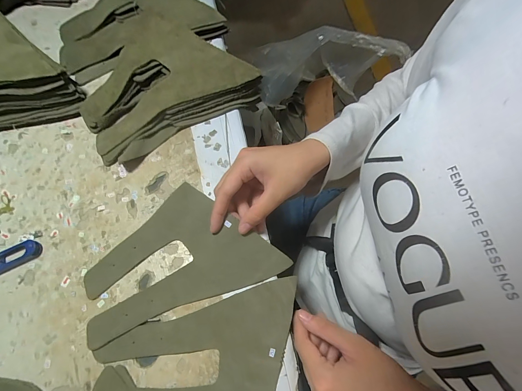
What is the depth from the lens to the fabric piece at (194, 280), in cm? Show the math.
Edges: (87, 343), (290, 260)
Actual size parallel to the image plane ≈ 23.5 cm
Size in pixels = √((290 − 87)² + (343 − 260)²) = 219 px
Focal length ≈ 270 px
Depth = focal length × actual size ÷ size in pixels = 270 × 23.5 ÷ 219 = 29.0 cm
